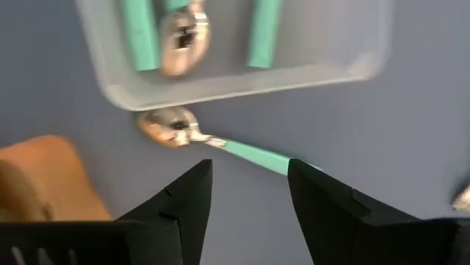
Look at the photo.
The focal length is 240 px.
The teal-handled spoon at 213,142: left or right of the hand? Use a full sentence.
With respect to the fingers, the teal-handled spoon at 213,142 is located on the left.
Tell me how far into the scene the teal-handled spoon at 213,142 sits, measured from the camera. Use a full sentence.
The photo places the teal-handled spoon at 213,142 at a depth of 0.224 meters.
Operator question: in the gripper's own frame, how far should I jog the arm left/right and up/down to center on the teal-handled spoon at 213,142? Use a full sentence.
To line the gripper up with the teal-handled spoon at 213,142 in its own frame, it should move 0.030 meters left and 0.032 meters down.
